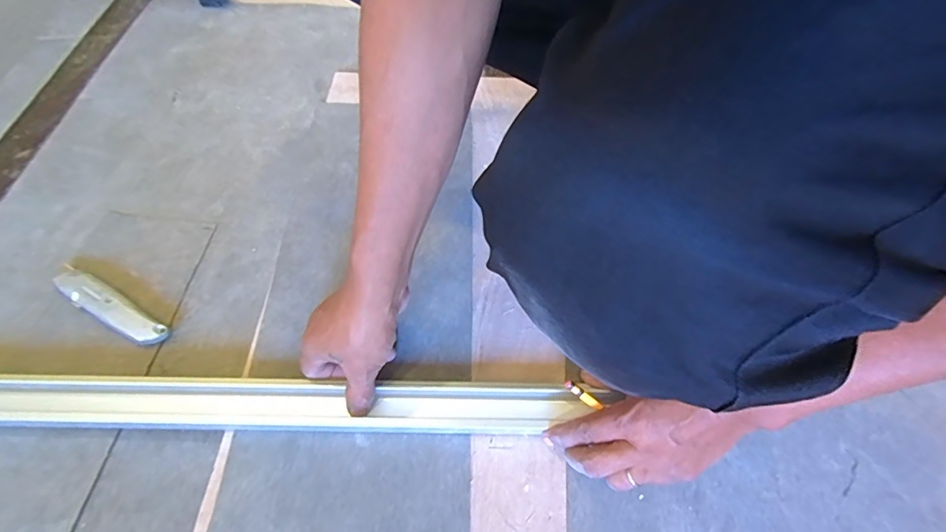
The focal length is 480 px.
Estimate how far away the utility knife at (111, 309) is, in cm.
50.2
